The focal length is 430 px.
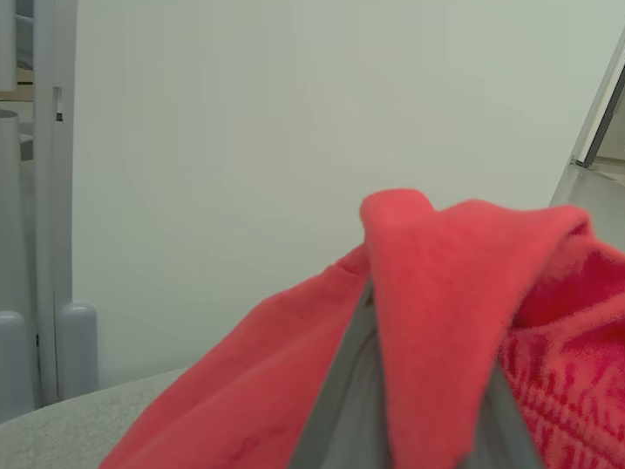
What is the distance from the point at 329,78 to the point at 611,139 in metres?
3.78

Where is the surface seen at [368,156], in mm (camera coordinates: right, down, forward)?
(82, -113, 614)

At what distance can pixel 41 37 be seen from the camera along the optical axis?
415 millimetres

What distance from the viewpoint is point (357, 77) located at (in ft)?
1.78

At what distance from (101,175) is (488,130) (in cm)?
56.8

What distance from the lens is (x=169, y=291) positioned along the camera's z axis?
1.956 ft

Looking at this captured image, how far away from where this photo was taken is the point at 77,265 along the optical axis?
532mm

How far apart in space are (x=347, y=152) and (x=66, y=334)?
1.316 ft

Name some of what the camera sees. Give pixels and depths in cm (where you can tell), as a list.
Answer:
- plain red garment (610, 346)
- grey seat (17, 442): 29.0 cm

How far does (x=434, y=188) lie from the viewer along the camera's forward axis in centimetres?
69.3

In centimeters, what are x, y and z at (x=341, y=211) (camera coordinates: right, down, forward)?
(4.5, -3.4, 64.5)

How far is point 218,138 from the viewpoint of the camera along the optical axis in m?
0.52

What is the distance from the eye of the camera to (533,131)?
0.74m

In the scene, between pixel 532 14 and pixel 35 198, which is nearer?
pixel 35 198

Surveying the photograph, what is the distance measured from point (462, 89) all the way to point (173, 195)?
43.7 cm

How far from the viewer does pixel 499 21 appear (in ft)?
1.91

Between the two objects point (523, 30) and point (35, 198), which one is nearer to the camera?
point (35, 198)
